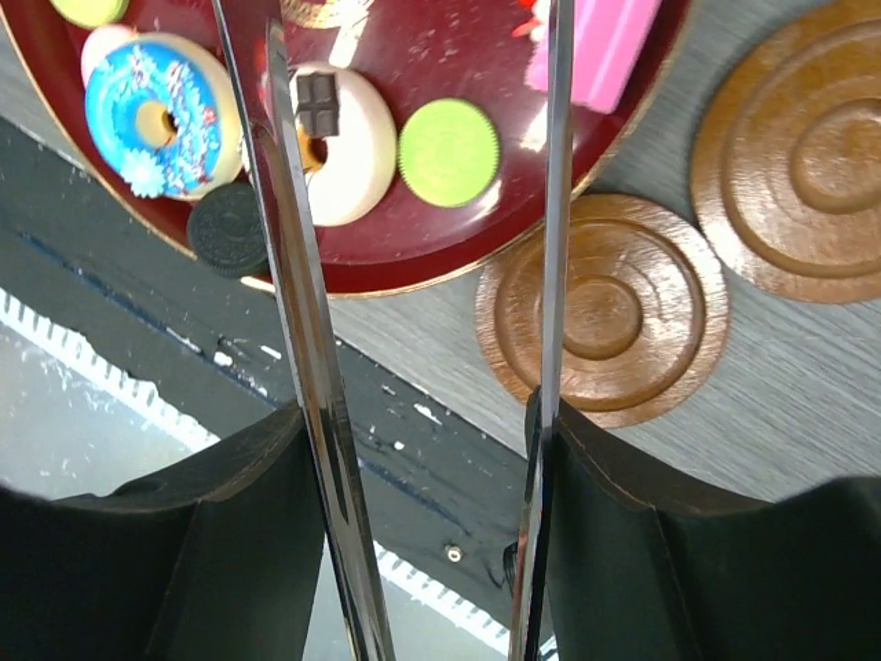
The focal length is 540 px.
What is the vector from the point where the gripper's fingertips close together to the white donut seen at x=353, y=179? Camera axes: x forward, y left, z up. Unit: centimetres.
(7.2, 3.4, 8.0)
